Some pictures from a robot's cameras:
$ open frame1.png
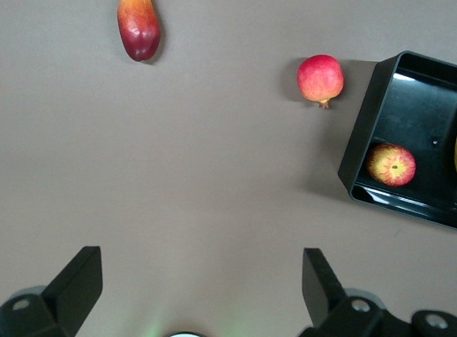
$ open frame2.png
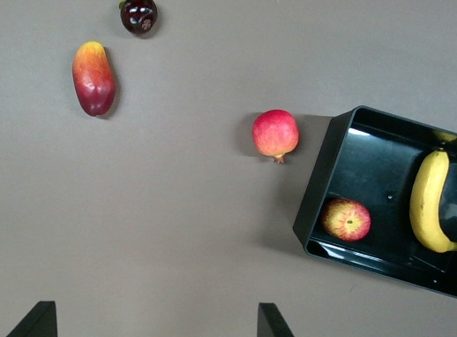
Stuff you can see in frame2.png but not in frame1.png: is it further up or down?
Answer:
Up
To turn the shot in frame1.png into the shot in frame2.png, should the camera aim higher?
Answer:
Yes
